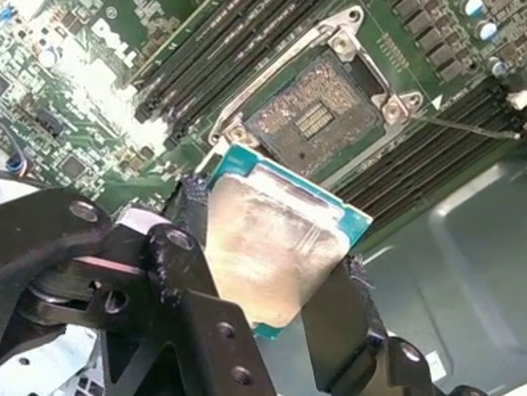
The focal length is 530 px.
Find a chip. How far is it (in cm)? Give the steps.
Position in the image: (319, 114)
Endpoints: (270, 152), (356, 85)
Apparent size = sqrt((356 - 270)^2 + (152 - 85)^2) = 109 px
Physical size ≈ 5.7 cm
Distance from the camera = focal length * physical size / apparent size = 530 * 5.7 / 109 = 27.7 cm
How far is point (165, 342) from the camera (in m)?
0.090
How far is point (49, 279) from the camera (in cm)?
9.9
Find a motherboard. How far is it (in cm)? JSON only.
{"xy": [355, 71], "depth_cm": 27.2}
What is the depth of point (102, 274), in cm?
10.3
